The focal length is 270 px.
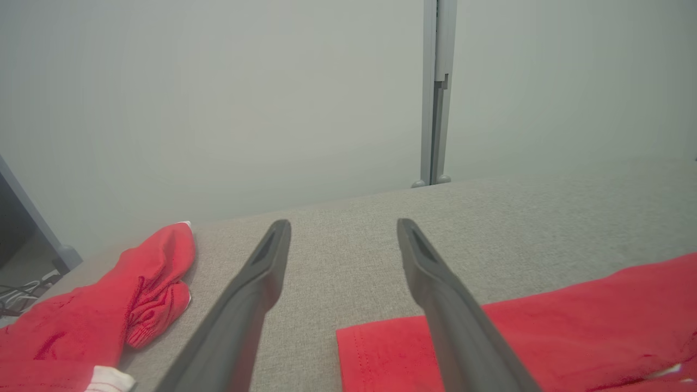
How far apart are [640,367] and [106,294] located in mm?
375

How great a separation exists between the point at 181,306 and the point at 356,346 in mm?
169

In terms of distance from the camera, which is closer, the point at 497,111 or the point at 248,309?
the point at 248,309

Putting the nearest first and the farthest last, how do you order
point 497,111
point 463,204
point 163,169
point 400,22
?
point 463,204, point 400,22, point 163,169, point 497,111

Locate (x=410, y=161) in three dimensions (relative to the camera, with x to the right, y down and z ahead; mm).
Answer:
(166, -125, 713)

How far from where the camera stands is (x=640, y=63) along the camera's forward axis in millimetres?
661

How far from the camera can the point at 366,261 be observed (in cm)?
27.4

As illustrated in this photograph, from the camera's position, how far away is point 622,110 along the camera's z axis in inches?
28.38

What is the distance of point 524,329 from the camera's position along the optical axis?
17.8 centimetres

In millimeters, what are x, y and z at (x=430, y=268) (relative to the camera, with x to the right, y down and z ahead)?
(24, 17, 79)

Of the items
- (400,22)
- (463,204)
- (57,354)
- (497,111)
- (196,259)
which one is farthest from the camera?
(497,111)

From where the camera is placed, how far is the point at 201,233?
39.0 centimetres

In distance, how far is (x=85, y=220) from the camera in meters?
0.643

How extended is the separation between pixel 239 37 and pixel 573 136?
895mm

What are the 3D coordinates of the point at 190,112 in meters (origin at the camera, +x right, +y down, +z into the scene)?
(-0.338, -0.208, 0.573)

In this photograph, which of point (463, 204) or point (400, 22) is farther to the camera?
point (400, 22)

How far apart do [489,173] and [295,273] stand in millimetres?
695

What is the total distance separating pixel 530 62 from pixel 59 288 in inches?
38.80

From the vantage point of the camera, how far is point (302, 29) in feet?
1.756

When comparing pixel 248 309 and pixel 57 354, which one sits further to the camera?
pixel 57 354

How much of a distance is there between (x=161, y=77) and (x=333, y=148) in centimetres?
38.4

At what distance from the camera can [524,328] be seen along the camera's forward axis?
7.01 inches

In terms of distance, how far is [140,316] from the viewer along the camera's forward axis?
0.215m
